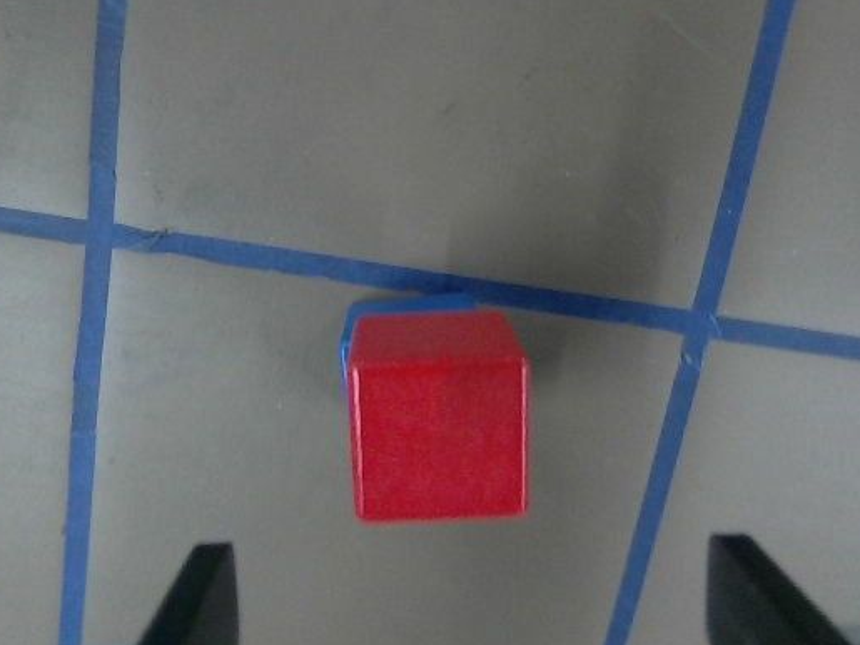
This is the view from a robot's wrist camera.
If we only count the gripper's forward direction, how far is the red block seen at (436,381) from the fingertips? I'd say 0.051 m.
